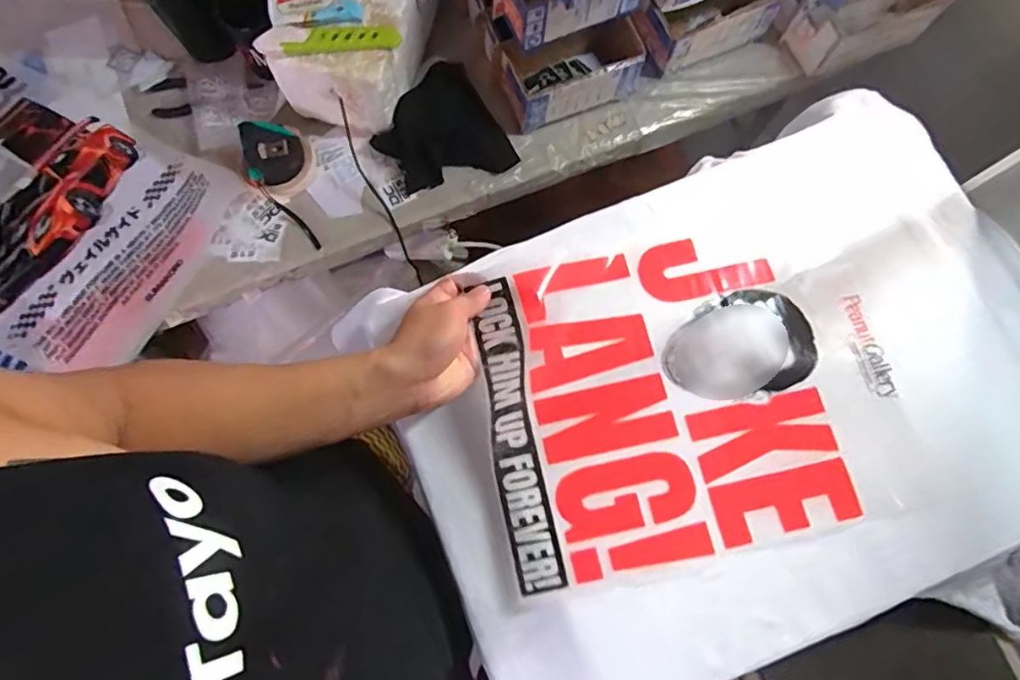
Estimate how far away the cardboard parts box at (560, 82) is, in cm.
70.0
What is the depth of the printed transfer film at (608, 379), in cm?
49.7
